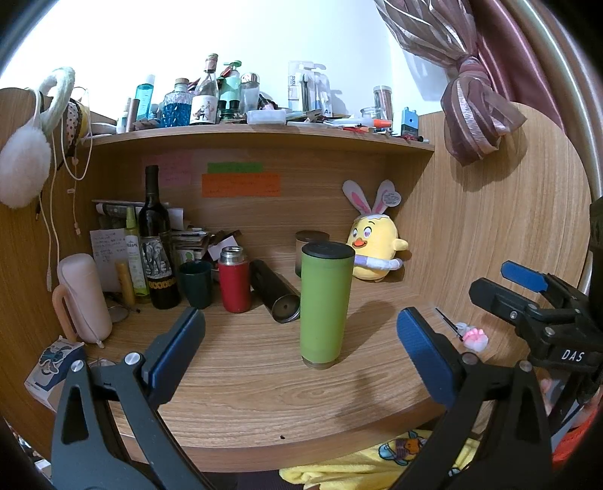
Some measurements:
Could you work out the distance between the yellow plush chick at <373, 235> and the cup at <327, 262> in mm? 348
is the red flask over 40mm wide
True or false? true
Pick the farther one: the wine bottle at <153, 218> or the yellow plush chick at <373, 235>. yellow plush chick
